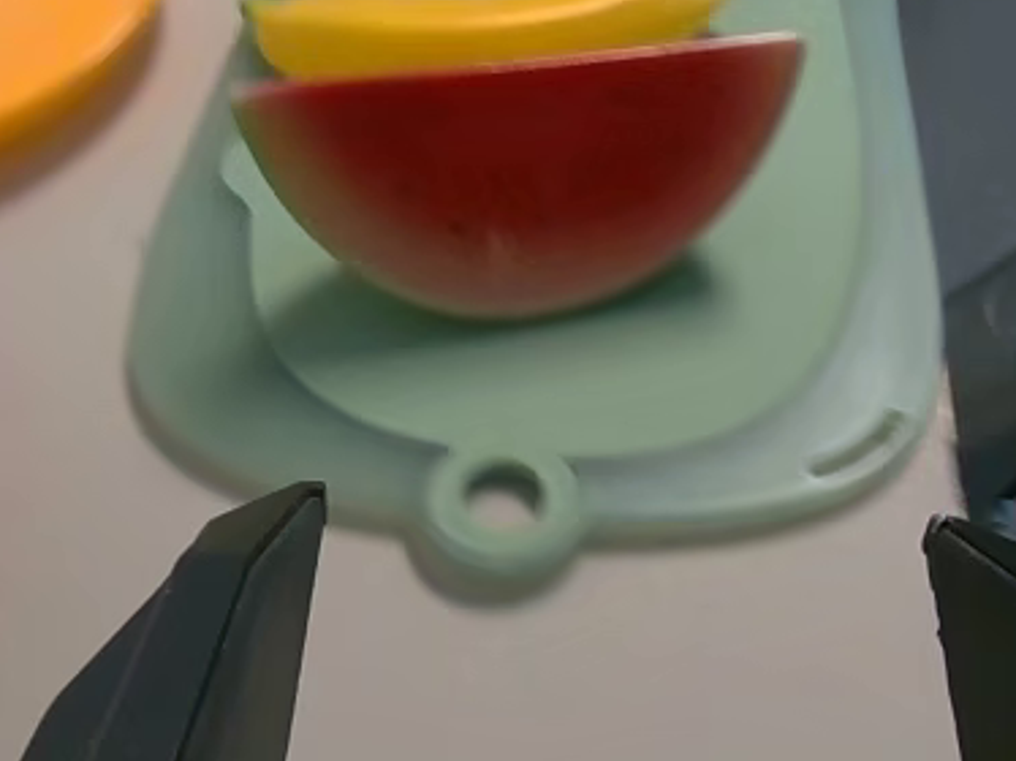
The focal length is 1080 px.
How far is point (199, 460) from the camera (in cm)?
24.7
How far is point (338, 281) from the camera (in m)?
0.28
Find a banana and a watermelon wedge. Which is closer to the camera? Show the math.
Banana: pixel (332, 31), depth ≈ 30.5 cm
Watermelon wedge: pixel (514, 191), depth ≈ 23.9 cm
Comparison: 23.9 < 30.5
Closer to the camera: watermelon wedge
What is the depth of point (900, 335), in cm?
26.5
